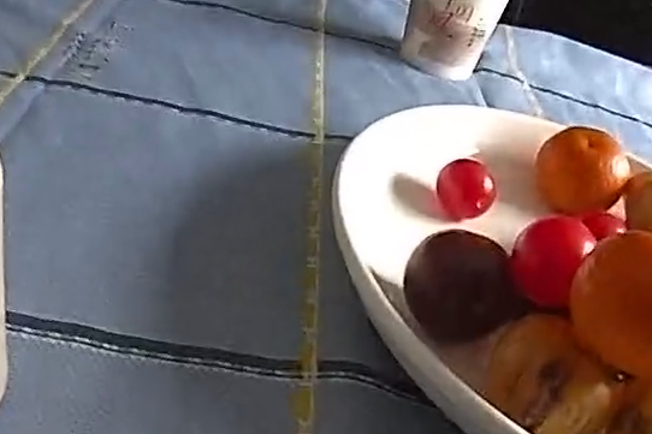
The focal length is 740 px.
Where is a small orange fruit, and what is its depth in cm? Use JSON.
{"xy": [578, 164], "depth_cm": 33.8}
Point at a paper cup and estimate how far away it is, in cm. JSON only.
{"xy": [457, 1], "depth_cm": 44.4}
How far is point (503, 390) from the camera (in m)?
0.217
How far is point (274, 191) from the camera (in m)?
0.322
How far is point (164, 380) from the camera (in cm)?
22.8
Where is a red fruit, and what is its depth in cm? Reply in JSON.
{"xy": [551, 245], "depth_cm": 23.1}
